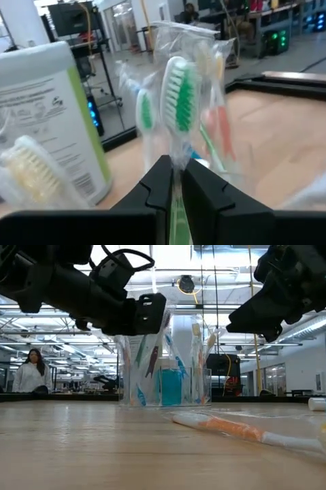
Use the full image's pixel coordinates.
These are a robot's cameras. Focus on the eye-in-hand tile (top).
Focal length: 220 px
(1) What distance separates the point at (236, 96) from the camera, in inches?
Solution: 22.8 inches.
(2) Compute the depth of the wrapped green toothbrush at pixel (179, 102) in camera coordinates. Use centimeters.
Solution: 11.0 centimeters.
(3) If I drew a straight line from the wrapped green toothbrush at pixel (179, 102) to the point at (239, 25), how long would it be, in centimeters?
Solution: 488.5 centimeters.
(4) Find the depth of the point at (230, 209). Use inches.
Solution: 2.3 inches.
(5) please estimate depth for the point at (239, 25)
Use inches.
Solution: 171.8 inches.
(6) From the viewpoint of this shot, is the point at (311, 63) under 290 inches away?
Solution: Yes.
